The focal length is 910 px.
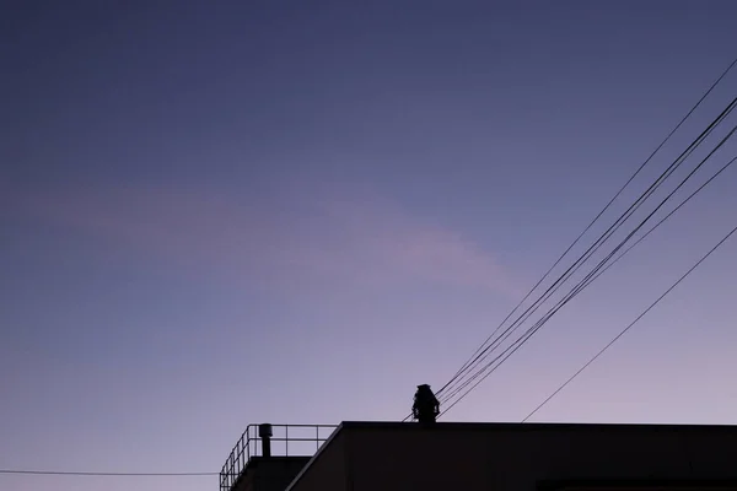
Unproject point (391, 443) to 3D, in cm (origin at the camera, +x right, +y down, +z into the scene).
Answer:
(49, 425, 1942)

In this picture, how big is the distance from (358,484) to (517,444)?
3688 mm

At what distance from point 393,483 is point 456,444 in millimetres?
1616

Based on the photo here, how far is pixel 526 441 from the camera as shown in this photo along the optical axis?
20.0m

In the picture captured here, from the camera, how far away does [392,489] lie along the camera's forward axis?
19.2 m

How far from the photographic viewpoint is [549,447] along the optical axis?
66.1 feet

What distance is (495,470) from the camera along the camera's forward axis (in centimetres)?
1967

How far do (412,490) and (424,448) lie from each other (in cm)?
92

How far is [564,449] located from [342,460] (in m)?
5.02

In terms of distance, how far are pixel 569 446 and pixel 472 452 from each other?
2327 mm

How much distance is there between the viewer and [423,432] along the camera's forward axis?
64.3ft

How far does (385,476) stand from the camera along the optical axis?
19219mm

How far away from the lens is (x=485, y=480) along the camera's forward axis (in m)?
19.5

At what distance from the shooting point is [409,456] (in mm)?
19422

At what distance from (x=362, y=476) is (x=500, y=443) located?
10.4 feet

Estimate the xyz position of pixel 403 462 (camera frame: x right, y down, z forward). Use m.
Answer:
(0.75, 4.63, 19.36)

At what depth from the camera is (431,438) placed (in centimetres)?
1962

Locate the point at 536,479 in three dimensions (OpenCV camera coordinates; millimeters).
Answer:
(3661, 5110, 19797)
